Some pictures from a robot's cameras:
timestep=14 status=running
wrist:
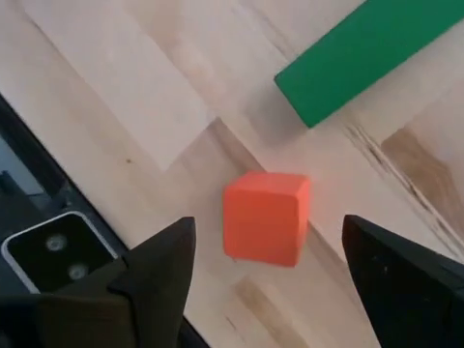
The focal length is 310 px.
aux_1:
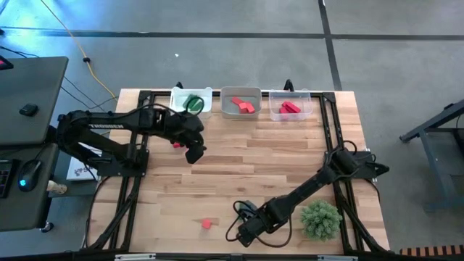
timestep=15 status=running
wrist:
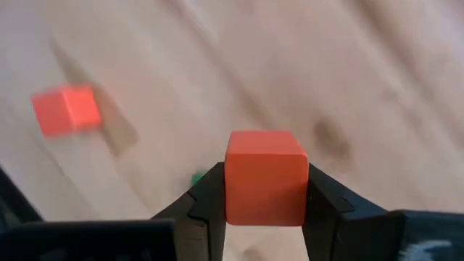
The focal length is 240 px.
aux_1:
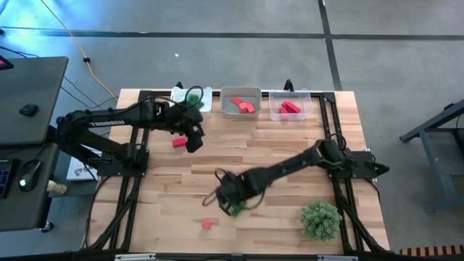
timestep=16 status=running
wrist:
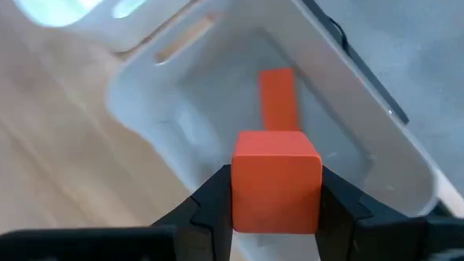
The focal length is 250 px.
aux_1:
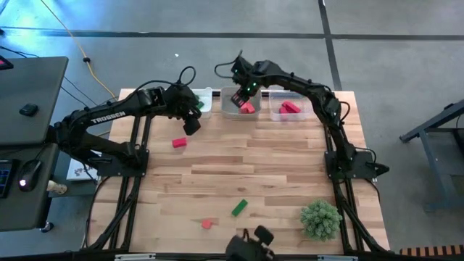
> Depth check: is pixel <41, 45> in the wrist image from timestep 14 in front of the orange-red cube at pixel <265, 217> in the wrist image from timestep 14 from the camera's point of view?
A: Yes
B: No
B
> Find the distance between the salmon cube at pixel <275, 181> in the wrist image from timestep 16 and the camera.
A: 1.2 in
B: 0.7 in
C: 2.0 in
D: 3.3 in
D
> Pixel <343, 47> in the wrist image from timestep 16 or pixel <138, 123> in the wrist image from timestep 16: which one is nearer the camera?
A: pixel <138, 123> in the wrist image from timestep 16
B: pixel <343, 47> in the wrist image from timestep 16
A
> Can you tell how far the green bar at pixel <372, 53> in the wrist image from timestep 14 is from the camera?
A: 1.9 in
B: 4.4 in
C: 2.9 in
B
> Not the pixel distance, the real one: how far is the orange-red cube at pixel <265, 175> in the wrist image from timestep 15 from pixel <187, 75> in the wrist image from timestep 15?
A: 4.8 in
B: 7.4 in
A
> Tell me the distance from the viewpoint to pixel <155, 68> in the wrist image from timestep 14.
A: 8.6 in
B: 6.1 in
B
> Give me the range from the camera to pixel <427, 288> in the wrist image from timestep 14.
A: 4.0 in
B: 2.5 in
B
